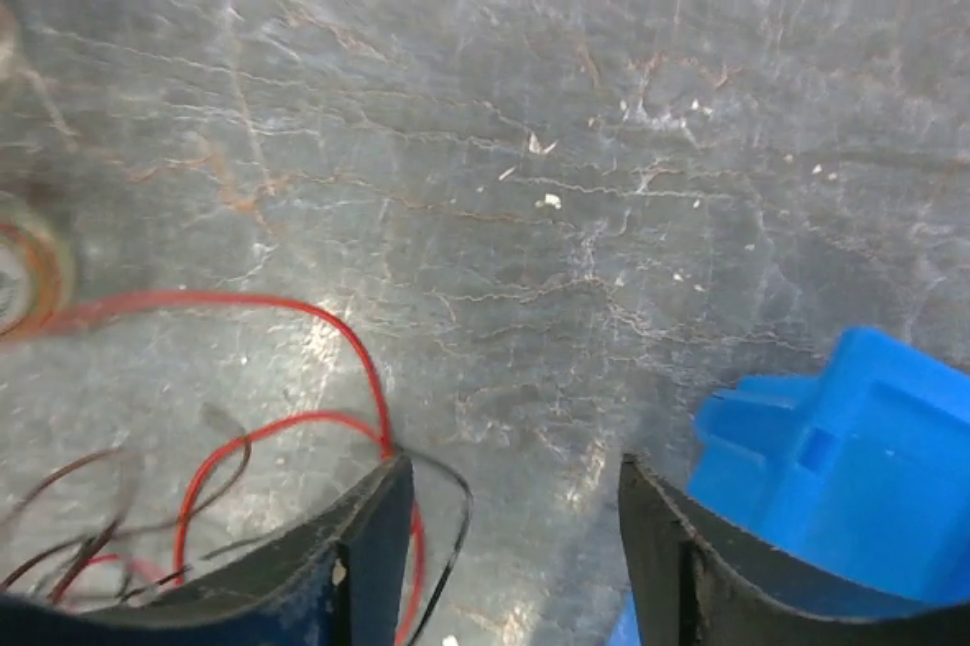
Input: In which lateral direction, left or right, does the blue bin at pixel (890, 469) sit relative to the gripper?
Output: right
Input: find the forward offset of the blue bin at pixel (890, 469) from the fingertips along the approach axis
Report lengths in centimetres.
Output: 7.2 cm
